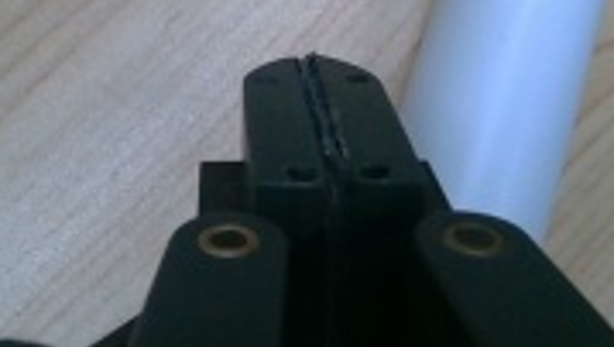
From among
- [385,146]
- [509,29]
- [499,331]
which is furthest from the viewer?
[509,29]

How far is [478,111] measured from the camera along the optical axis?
12.0 cm

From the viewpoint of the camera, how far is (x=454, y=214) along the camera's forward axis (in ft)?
0.262

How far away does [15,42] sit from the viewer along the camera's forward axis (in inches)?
4.89

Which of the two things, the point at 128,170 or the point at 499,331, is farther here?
the point at 128,170

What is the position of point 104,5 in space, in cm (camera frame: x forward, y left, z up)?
(12.7, 3.6, 3.0)

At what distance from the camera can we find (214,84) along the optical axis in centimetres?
12.7

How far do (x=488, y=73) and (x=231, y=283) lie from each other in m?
0.068

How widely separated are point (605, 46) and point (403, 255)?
0.252ft

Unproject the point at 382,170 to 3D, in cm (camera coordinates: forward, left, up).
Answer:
(8.3, -0.8, 0.1)

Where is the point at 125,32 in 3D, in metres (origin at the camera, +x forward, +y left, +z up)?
(0.127, 0.032, 0.025)

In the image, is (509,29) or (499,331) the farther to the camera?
(509,29)

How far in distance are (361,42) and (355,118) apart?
0.146 feet

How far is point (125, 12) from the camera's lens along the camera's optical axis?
127 millimetres

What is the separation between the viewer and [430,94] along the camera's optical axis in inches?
4.49

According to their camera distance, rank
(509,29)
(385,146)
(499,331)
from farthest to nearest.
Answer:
1. (509,29)
2. (385,146)
3. (499,331)

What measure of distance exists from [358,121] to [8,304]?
2.65 inches

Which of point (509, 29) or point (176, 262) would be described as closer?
point (176, 262)

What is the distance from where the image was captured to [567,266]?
0.130m

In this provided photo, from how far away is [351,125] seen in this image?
88mm

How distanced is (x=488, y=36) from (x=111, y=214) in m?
0.068

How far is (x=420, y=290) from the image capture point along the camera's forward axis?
0.074m

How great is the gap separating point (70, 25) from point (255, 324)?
0.269 ft
